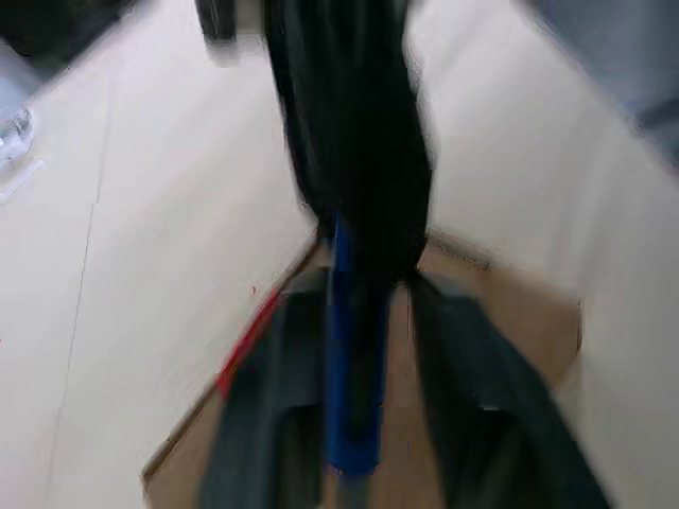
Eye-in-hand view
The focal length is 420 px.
the surface at [625, 138] depth value (centimeters): 19.9
the surface at [428, 382] distance from viewpoint (centimeters): 7.5
the surface at [347, 367] z-depth (centimeters): 9.7
lens-to-surface at [605, 117] distance (centimeters): 21.0
the surface at [343, 432] z distance from camera (centimeters): 9.6
camera depth of the surface at [353, 387] (centimeters): 9.7
the surface at [281, 311] distance from viewpoint (centimeters): 7.8
the surface at [281, 311] ↔ the surface at [343, 432] distance (centimeters): 3.8
